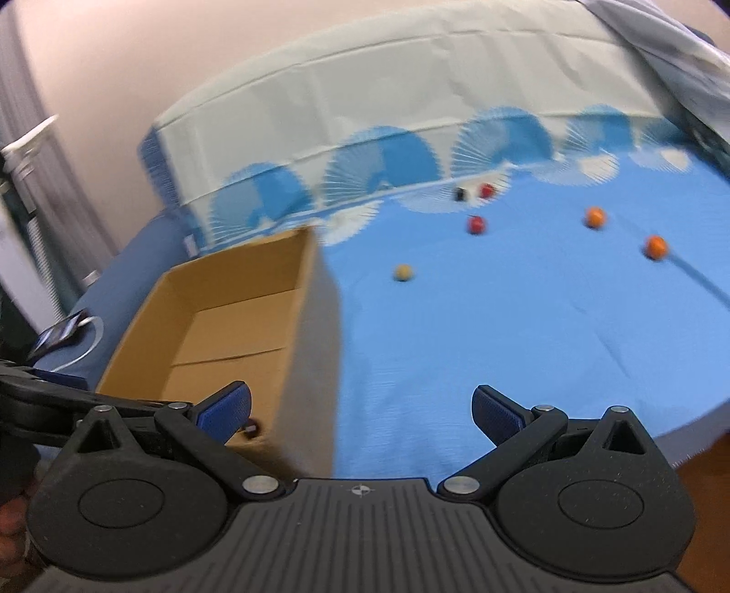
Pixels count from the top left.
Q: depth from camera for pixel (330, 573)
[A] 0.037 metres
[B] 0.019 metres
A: A
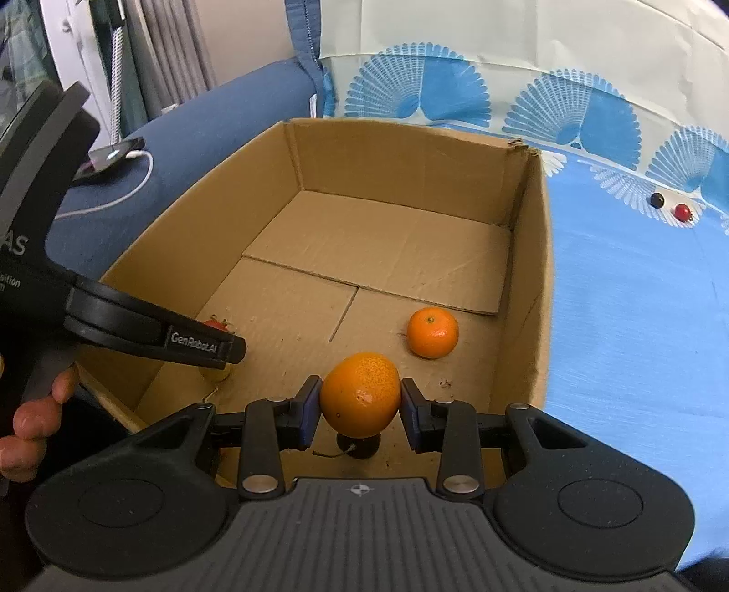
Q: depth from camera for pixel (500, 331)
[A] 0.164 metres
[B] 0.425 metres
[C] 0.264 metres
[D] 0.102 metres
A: C
